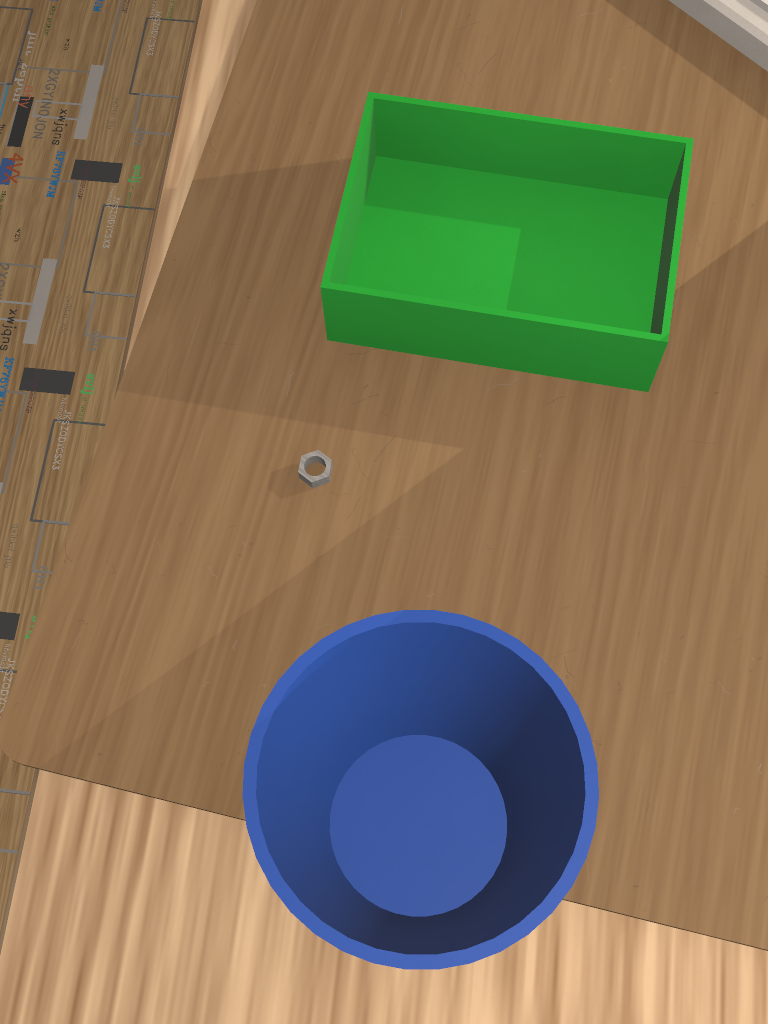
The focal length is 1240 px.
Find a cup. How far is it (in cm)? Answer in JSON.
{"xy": [420, 789], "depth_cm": 34.6}
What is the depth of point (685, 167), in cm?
38.6
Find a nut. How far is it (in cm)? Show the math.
Pixel: (315, 459)
Opposite edges: (312, 486), (319, 451)
Apparent span = sqrt((319 - 312)^2 + (486 - 451)^2) = 36 px
Real span ≈ 1.2 cm
Distance = focal length * real span / apparent span = 1240 * 1.2 / 36 = 41.3 cm
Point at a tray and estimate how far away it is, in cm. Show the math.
Pixel: (508, 241)
Opposite edges: (338, 216), (677, 266)
Apparent span = sqrt((677 - 338)^2 + (266 - 216)^2) = 343 px
Real span ≈ 10.4 cm
Distance = focal length * real span / apparent span = 1240 * 10.4 / 343 = 37.6 cm
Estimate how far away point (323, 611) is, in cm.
37.0
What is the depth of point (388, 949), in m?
0.263
